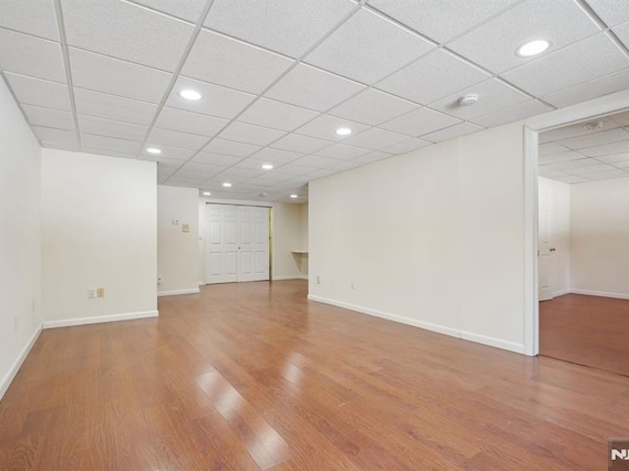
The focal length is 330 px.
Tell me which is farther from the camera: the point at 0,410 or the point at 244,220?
the point at 244,220

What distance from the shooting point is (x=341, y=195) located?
18.8 ft

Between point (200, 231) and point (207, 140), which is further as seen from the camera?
point (200, 231)

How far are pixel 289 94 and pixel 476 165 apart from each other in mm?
2288

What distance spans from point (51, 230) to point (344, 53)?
14.8ft

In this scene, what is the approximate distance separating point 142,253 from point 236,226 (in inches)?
170

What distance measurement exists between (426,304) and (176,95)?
11.8 feet

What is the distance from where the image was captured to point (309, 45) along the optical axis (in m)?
2.02

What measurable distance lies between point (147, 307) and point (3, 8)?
4165 millimetres

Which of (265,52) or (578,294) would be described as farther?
(578,294)

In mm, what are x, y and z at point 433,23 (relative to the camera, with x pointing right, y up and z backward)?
(668, 1187, -1808)

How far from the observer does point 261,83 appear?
2.52 metres

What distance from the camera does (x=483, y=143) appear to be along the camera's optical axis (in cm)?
358

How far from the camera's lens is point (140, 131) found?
361 centimetres

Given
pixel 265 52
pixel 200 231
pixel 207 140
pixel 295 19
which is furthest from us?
pixel 200 231

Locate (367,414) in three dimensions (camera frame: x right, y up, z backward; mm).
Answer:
(348, -1173, -2133)

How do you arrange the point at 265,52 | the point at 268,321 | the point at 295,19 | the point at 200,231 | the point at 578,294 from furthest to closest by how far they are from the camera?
the point at 200,231 > the point at 578,294 > the point at 268,321 > the point at 265,52 > the point at 295,19

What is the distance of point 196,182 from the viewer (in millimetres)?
6870

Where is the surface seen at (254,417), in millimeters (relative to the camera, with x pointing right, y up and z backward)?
(-386, -1173, -2117)

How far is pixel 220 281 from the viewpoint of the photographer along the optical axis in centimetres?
902

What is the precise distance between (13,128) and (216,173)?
3.06m

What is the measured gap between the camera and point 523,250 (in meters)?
3.23

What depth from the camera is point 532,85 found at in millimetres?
2523
